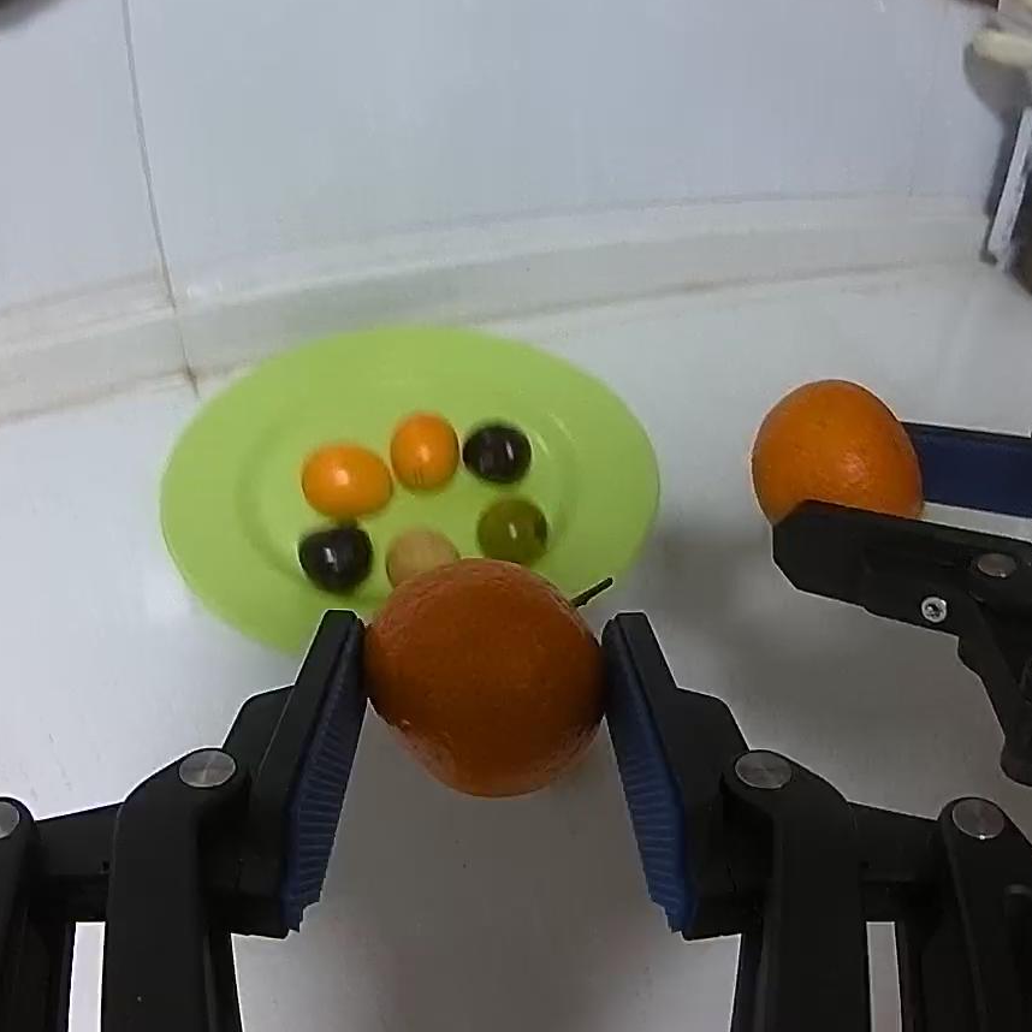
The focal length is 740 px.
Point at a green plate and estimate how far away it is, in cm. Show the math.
Location: (589, 398)
Opposite edges: (162, 524), (641, 427)
Size in pixels = sqrt((641 - 162)**2 + (524 - 427)**2) = 489 px
True size ~ 22.0 cm
Depth = focal length * true size / size in pixels = 740 * 22.0 / 489 = 33.3 cm
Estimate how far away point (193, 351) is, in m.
0.400
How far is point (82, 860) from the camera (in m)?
0.064
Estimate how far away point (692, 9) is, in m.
0.386
